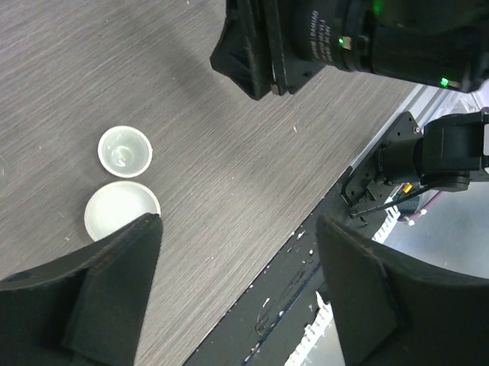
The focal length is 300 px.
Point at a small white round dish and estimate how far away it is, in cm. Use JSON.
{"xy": [119, 202], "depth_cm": 27.7}
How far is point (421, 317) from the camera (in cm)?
6.5
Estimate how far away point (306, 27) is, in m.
0.182
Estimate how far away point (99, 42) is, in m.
0.292
